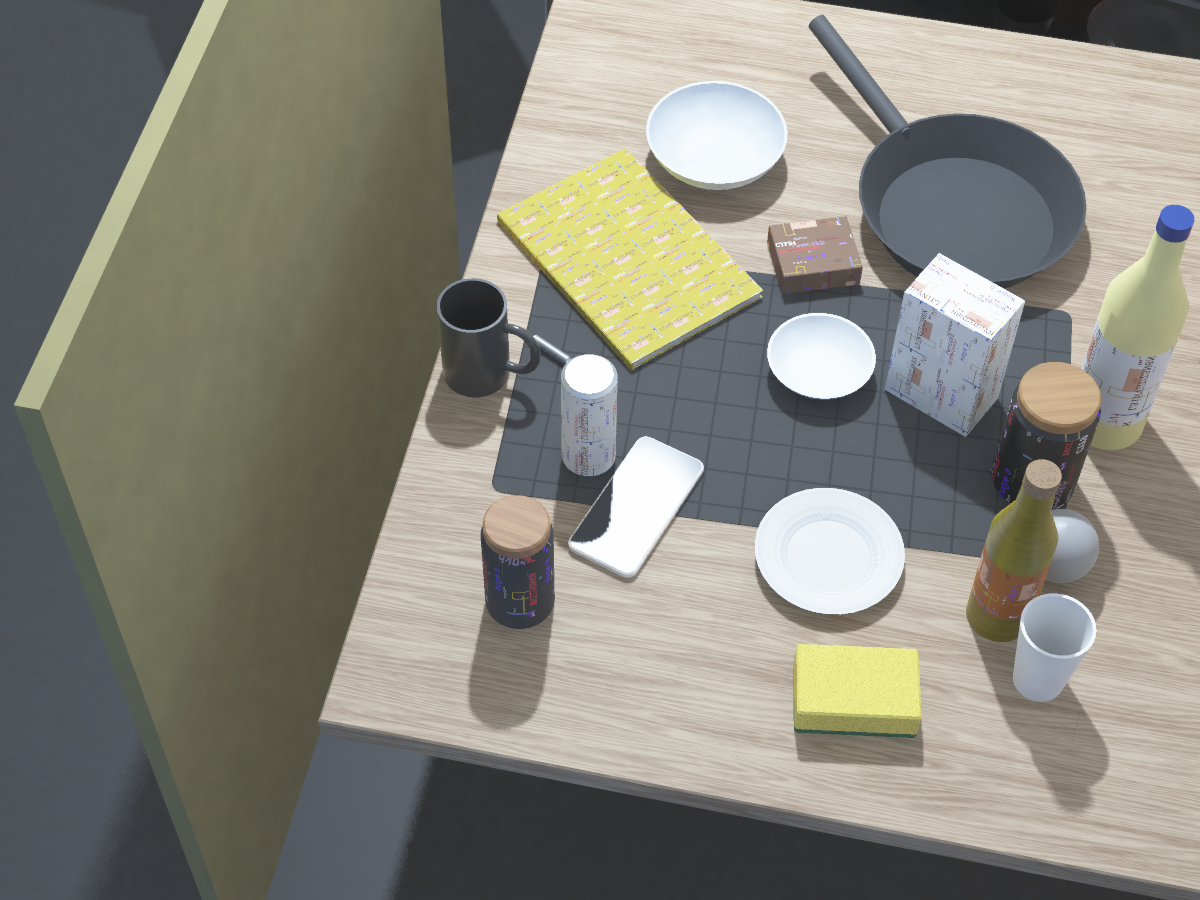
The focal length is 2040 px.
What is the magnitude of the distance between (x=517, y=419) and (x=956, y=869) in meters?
0.87

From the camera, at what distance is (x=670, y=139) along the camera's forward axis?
7.353 ft

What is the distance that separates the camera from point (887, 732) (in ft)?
5.98

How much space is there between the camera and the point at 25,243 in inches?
119.68

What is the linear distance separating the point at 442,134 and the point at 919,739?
118.6cm

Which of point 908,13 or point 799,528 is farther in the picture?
point 908,13

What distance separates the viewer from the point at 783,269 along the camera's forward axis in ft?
6.92

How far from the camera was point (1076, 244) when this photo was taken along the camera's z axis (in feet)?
7.13

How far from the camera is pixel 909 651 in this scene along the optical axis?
183.9cm

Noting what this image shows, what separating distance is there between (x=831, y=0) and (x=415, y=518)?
137.6 cm

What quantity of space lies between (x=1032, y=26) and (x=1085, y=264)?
795 mm

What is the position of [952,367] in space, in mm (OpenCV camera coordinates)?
(340, -79, 1961)

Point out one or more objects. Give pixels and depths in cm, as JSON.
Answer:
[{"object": "jar", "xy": [518, 562], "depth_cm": 179.6}, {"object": "phone", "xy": [636, 507], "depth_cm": 196.2}]

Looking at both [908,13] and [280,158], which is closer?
[280,158]

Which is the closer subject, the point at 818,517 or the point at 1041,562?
the point at 1041,562

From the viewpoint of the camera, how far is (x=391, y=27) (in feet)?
7.58

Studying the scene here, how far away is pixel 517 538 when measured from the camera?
1.79 metres

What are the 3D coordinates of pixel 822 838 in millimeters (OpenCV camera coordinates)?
(273, 476, 2494)
